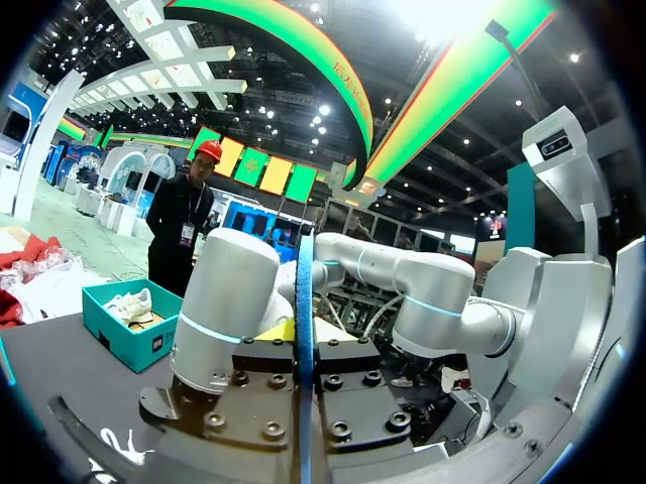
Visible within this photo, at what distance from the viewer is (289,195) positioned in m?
6.854

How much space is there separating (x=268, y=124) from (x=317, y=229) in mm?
5571

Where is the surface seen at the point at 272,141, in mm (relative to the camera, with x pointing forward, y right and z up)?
(6921, -1546, 3539)

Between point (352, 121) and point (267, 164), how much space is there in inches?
137.22

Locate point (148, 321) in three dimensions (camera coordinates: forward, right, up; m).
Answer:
(0.604, -0.653, -0.314)

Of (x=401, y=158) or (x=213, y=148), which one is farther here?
(x=401, y=158)

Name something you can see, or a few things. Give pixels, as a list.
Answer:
- insole (305, 303)

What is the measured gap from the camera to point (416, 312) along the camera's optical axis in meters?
0.317

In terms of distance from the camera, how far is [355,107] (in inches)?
159.84

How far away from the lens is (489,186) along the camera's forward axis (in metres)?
5.206

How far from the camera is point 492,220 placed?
5749 millimetres

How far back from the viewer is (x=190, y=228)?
1270 millimetres

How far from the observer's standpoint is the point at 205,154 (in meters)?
1.119

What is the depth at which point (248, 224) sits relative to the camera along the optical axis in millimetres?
6193

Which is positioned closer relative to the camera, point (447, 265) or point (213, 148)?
point (447, 265)

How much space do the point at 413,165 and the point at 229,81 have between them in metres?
5.979

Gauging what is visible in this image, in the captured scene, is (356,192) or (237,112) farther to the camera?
(356,192)

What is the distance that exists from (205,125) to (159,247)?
723.3 cm
